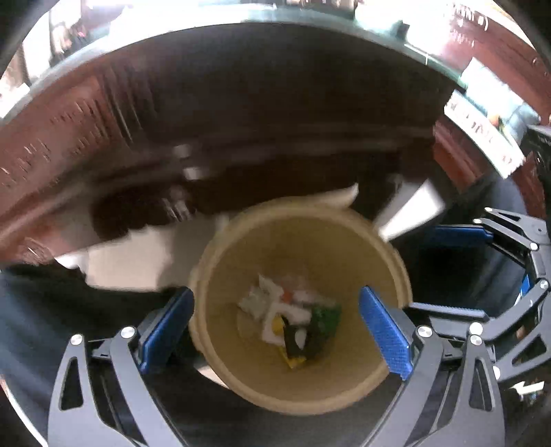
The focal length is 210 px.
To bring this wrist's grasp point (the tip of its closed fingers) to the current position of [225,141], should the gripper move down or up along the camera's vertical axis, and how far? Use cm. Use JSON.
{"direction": "up", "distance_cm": 13.1}

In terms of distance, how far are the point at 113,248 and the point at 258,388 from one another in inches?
23.15

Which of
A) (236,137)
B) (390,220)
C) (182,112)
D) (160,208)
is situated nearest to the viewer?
(182,112)

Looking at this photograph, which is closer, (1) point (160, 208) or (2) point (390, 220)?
(1) point (160, 208)

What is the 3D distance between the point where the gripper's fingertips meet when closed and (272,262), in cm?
32.0

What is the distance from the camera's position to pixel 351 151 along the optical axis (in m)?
0.28

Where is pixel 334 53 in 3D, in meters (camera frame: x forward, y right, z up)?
(0.148, 0.056, 0.172)

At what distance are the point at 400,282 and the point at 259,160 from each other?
24.9cm

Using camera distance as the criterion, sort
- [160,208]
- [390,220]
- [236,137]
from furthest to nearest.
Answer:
[390,220] > [160,208] > [236,137]

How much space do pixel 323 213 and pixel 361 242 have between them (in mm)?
77

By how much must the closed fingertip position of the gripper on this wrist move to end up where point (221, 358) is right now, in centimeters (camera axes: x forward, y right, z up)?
(7.2, -6.1, -11.1)

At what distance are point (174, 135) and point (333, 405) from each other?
343 millimetres

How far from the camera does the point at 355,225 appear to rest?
0.983 ft

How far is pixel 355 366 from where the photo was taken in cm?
25.2

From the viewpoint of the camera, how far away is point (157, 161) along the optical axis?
19.9cm

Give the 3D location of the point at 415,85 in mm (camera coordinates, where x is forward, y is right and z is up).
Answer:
(194, 192, 200)

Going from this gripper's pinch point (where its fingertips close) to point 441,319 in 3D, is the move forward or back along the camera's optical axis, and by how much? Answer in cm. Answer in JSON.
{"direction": "back", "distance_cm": 5.2}

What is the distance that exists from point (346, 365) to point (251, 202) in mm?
292

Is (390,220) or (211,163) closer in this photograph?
(211,163)

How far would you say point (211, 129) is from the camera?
19.7 centimetres

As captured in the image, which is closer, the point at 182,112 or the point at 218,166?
the point at 182,112

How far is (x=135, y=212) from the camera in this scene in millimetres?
231

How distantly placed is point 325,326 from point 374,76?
0.46 meters

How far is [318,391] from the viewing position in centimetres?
21.6

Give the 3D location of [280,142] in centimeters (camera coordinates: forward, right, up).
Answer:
(23.5, 0.5, 10.2)

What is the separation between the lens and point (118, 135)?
157 millimetres

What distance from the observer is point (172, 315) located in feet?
0.28
